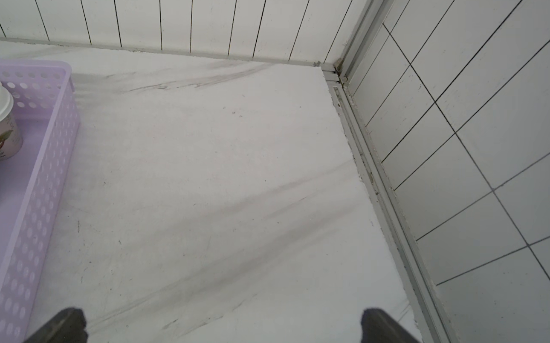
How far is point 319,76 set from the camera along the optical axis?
578 mm

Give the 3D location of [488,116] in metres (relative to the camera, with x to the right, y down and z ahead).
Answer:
(0.240, -0.061, 0.379)

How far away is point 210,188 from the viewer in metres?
0.374

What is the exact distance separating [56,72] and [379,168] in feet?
1.685

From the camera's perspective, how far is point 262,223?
369 millimetres

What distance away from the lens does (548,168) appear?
32.5 centimetres

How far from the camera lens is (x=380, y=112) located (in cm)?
55.4

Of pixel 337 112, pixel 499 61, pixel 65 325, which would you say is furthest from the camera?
pixel 337 112

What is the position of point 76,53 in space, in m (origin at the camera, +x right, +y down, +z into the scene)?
(-0.350, -0.195, 0.443)

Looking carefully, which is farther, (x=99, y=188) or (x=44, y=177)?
(x=99, y=188)

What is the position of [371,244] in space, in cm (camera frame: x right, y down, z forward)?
(11.8, 8.7, 40.0)

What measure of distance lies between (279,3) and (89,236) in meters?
0.467

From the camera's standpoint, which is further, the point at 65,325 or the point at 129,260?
the point at 129,260

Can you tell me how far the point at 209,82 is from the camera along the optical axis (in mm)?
488

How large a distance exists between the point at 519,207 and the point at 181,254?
361 millimetres

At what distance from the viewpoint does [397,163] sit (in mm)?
518

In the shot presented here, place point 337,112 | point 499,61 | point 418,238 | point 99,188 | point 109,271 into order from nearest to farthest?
point 109,271
point 99,188
point 499,61
point 418,238
point 337,112

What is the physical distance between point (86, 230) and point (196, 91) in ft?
0.883

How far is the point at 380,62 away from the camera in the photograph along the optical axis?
55.4cm

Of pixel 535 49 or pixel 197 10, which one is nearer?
pixel 535 49

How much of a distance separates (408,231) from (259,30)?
411 mm

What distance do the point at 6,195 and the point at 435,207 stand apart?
0.555 meters

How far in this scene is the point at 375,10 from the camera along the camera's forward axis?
0.542 meters
